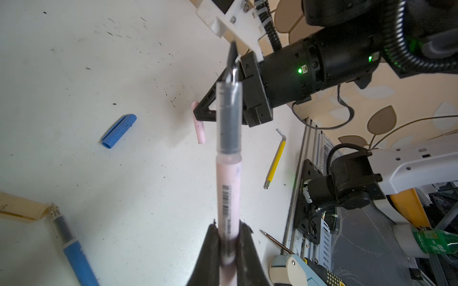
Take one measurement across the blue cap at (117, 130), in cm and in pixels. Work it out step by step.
Real span ≈ 5.7 cm
Opposite edges: (104, 145), (132, 114)
Apparent span = √((132 − 104)² + (145 − 114)²) = 42 px
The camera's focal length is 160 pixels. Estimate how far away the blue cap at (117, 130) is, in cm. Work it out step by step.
Distance from the camera = focal length × real span ÷ apparent span = 160 × 5.7 ÷ 42 = 21.7 cm
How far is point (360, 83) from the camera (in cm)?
15.9
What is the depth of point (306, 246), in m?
0.328
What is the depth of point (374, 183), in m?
0.270
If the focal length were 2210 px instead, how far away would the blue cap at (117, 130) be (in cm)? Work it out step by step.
Distance from the camera = focal length × real span ÷ apparent span = 2210 × 5.7 ÷ 42 = 299.9 cm
